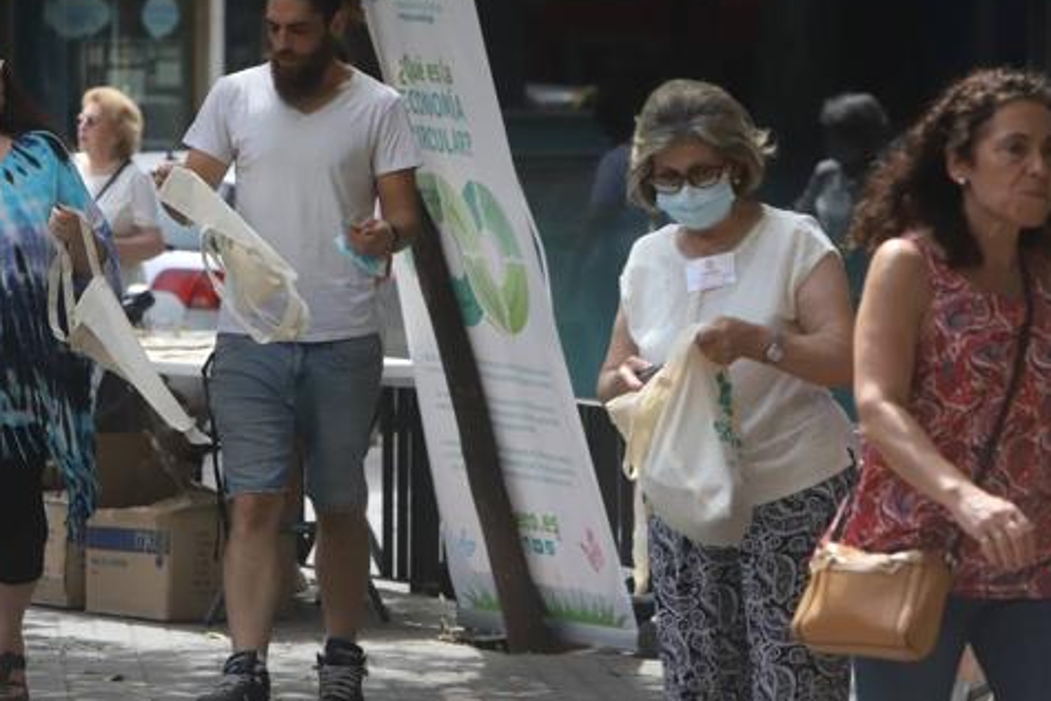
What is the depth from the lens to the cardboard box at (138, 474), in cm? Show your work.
Opposite edges: (98, 484), (180, 484)
Physical span across the view ≈ 26.5 cm
Span in the image = 180 - 98 = 82 px
Focal length ≈ 6320 px
Depth = focal length * physical span / span in the image = 6320 * 26.5 / 82 = 2042.4 cm
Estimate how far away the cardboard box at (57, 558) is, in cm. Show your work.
Opposite edges: (63, 494), (49, 608)
Physical span across the view ≈ 36.6 cm
Span in the image = sqrt((63 - 49)^2 + (608 - 494)^2) = 115 px
Depth = focal length * physical span / span in the image = 6320 * 36.6 / 115 = 2011.4 cm
